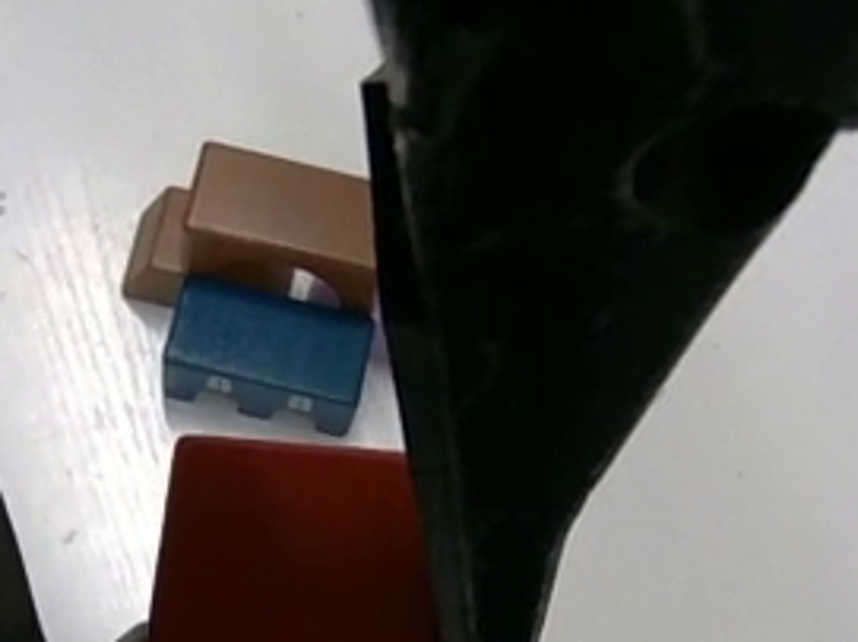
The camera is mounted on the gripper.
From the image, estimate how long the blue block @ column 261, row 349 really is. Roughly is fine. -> Roughly 2 in at its longest.
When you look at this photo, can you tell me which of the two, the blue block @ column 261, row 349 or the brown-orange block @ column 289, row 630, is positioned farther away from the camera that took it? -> I'd go with the blue block.
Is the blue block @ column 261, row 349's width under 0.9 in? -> No.
